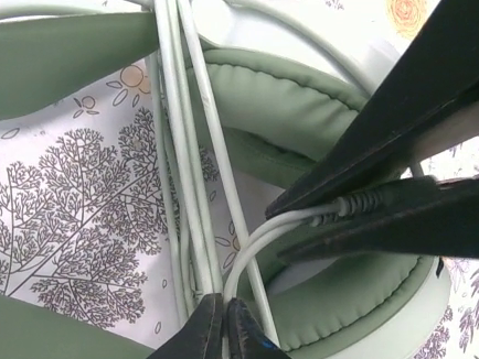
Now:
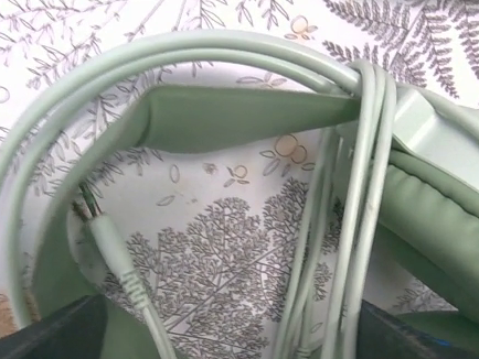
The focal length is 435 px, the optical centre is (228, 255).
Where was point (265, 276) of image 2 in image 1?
[131, 208]
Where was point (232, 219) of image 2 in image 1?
[86, 151]
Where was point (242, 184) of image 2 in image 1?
[92, 115]
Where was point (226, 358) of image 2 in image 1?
[104, 298]
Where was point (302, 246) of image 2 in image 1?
[164, 173]
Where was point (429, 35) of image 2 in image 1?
out of view
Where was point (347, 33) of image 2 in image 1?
out of view
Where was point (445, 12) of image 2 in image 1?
out of view
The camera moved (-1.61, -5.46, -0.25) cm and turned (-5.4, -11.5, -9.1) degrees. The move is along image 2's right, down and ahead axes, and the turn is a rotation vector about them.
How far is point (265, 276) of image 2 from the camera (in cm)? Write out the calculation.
In image 1: (131, 208)
Lens distortion: small
Without the rotation = (131, 208) rotated by (5.4, 11.5, 9.1) degrees = (231, 160)
Parallax in y = 160 - 276 = -116 px
Pixels from centre = 160 - 255 = -95 px
Depth = (focal length * move down - pixels from centre * move ahead) / parallax = (435 * (-5.46) - (-95) * (-0.25)) / (-116) = (-2375.1 - 23.75) / (-116) = -2398.85 / (-116) = 20.7 cm
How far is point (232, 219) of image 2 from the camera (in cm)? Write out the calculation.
In image 1: (86, 151)
Lens distortion: small
Without the rotation = (86, 151) rotated by (5.4, 11.5, 9.1) degrees = (196, 97)
Parallax in y = 97 - 219 = -122 px
Pixels from centre = 97 - 255 = -158 px
Depth = (focal length * move down - pixels from centre * move ahead) / parallax = (435 * (-5.46) - (-158) * (-0.25)) / (-122) = (-2375.1 - 39.5) / (-122) = -2414.6 / (-122) = 19.8 cm
